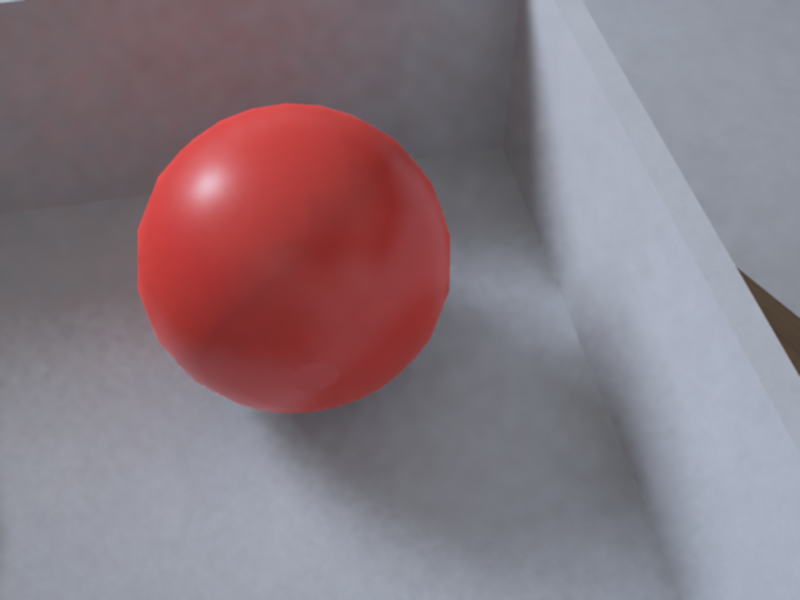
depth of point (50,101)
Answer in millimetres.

Maybe 250 millimetres.

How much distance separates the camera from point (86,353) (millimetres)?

Depth: 243 millimetres.

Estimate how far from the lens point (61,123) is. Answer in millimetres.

About 256 millimetres from the camera.

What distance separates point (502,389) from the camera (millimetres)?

Estimated at 235 millimetres.

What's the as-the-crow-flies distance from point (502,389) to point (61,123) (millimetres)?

Looks like 149 millimetres.

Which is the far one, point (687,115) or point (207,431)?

Probably point (687,115).

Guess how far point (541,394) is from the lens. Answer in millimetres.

Around 234 millimetres.

